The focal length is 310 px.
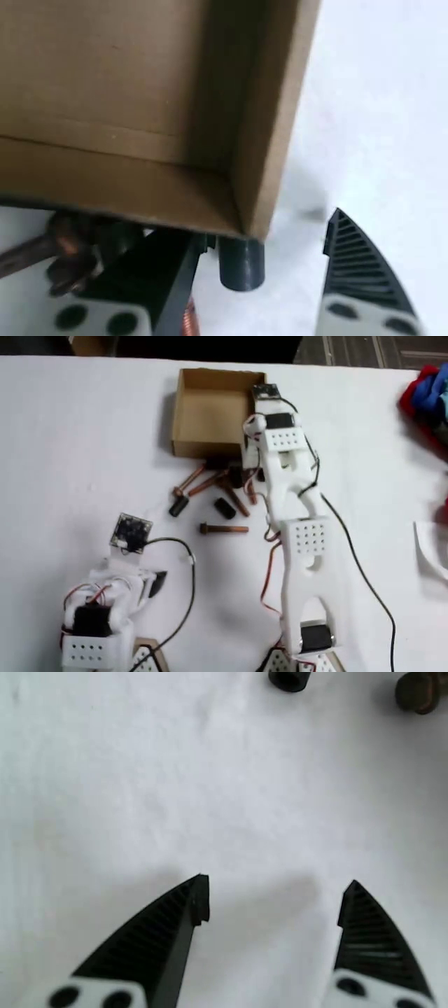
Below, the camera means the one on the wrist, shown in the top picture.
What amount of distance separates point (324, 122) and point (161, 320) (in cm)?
10.2

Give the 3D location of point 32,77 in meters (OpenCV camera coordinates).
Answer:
(-0.074, -0.034, 0.118)

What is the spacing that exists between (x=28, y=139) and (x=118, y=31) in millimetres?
54

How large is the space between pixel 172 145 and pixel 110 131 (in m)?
0.025

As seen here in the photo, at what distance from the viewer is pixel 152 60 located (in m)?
0.118

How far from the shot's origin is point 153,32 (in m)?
0.116

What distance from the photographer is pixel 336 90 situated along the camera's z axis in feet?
0.443

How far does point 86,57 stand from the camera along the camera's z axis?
117 millimetres

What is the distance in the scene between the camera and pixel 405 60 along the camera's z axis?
0.433 feet

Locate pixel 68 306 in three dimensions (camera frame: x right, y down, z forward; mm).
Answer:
(-39, 33, 75)

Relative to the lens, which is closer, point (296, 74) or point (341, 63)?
point (296, 74)

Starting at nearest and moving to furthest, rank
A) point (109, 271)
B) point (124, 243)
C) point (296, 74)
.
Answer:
point (296, 74) < point (109, 271) < point (124, 243)

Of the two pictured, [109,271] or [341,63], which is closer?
[109,271]

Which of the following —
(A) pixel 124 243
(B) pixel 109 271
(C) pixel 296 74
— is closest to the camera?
(C) pixel 296 74

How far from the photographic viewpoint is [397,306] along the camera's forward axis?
0.079 metres

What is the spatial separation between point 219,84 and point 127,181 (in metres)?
0.051

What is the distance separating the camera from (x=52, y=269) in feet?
0.407

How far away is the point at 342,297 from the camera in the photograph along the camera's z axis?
0.080m

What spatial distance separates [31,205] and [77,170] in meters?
0.037

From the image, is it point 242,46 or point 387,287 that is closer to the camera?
point 387,287

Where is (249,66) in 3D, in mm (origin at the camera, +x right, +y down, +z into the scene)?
(7, -38, 119)

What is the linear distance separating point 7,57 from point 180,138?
0.070 metres

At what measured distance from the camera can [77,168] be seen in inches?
4.11
